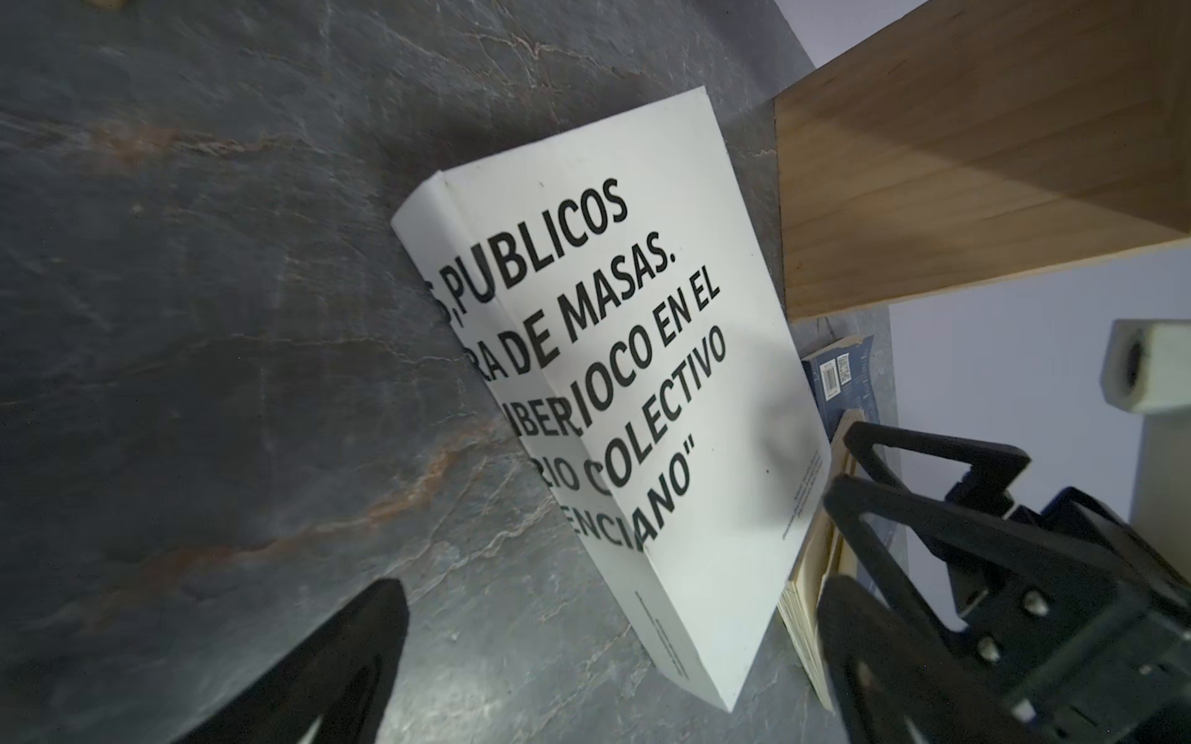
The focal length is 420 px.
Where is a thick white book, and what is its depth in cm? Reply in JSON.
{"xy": [580, 243], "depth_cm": 14.8}
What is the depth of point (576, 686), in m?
0.174
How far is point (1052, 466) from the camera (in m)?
0.467
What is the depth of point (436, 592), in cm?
14.2
